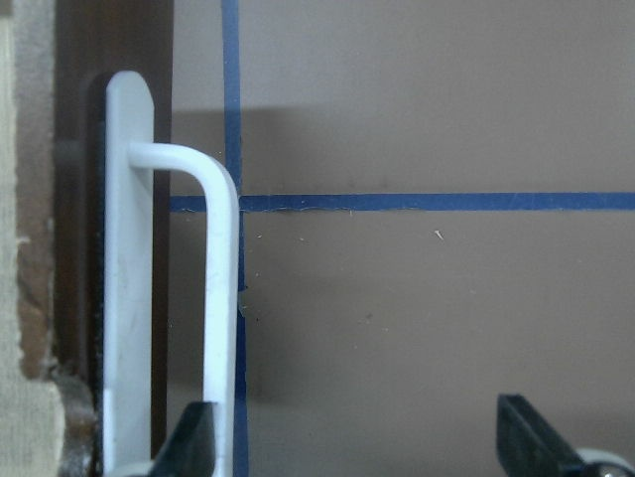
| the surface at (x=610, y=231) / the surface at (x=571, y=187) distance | 3.2 cm. |
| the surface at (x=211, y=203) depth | 13.9 cm. |
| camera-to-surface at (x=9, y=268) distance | 18.0 cm. |
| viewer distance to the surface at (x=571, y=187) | 25.7 cm. |
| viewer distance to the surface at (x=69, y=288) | 11.7 cm. |
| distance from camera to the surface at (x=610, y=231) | 25.6 cm. |
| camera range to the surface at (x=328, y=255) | 27.8 cm. |
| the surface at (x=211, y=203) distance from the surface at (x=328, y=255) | 14.5 cm. |
